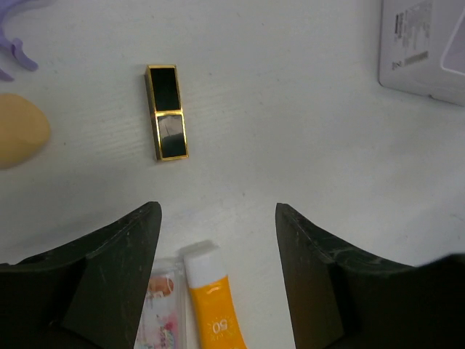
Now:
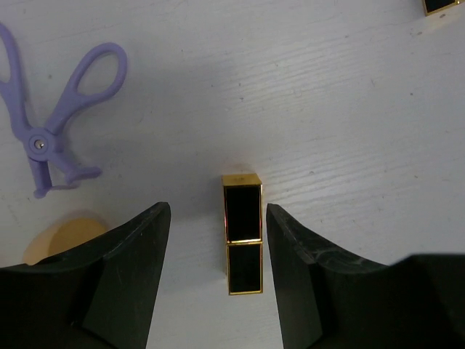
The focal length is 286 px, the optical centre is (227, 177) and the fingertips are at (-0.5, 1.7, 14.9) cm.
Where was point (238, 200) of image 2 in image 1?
[160, 77]
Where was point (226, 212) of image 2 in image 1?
[152, 88]
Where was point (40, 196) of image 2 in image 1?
out of view
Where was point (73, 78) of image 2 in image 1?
out of view
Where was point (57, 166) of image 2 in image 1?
out of view
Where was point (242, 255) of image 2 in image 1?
[167, 124]
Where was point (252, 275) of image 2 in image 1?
[178, 141]
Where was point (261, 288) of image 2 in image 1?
[187, 153]
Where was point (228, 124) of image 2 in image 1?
[145, 34]
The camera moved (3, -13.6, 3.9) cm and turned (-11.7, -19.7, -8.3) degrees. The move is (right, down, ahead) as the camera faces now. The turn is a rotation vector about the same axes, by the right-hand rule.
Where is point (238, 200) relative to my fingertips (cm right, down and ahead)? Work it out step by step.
Match in image 1: (160, 77)
Lens distortion: small
With the camera's turn undone = (160, 77) rotated by (11.7, 19.7, 8.3) degrees = (279, 5)
Disparity in y = 5 − 200 = -195 px
Pixels from centre = 5 − 177 = -172 px
Depth = (focal length × move down − pixels from centre × move ahead) / disparity = (286 × (-13.6) − (-172) × 3.9) / (-195) = (-3889.6 − (-670.8)) / (-195) = -3218.8 / (-195) = 16.5 cm
Right of the camera = (x − centre x) × depth / focal length = (238 − 227) × 16.5 / 286 = 0.6 cm
Down from the camera = (y − centre y) × depth / focal length = (200 − 177) × 16.5 / 286 = 1.3 cm
From the fingertips = (right, down, depth) − fingertips = (0.6, 1.3, 16.5) − (-0.5, 1.7, 14.9) = (1.1, -0.4, 1.6) cm
Between the fingers? maybe
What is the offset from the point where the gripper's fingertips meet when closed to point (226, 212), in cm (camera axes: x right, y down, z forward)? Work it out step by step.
Match in image 1: (152, 88)
Lens distortion: small
With the camera's turn undone = (152, 88) rotated by (11.7, 19.7, 8.3) degrees = (269, 18)
Disparity in y = 18 − 212 = -194 px
Pixels from centre = 18 − 177 = -159 px
Depth = (focal length × move down − pixels from centre × move ahead) / disparity = (286 × (-13.6) − (-159) × 3.9) / (-194) = (-3889.6 − (-620.1)) / (-194) = -3269.5 / (-194) = 16.9 cm
Right of the camera = (x − centre x) × depth / focal length = (226 − 227) × 16.9 / 286 = -0.1 cm
Down from the camera = (y − centre y) × depth / focal length = (212 − 177) × 16.9 / 286 = 2.1 cm
From the fingertips = (right, down, depth) − fingertips = (-0.1, 2.1, 16.9) − (-0.5, 1.7, 14.9) = (0.4, 0.4, 2.0) cm
Between the fingers? maybe
